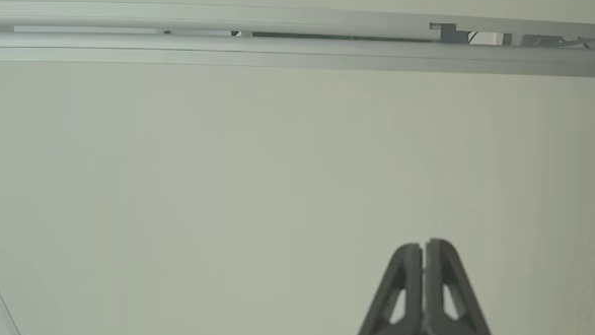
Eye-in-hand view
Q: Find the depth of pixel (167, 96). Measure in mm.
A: 760 mm.
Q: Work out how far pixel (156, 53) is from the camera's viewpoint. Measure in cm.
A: 73.0 cm.
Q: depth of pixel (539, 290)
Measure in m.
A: 0.768 m.
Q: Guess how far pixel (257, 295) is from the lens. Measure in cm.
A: 88.2 cm.
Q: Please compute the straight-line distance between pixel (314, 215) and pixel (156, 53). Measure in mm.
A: 311 mm.
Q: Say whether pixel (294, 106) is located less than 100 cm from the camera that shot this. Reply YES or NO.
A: YES.
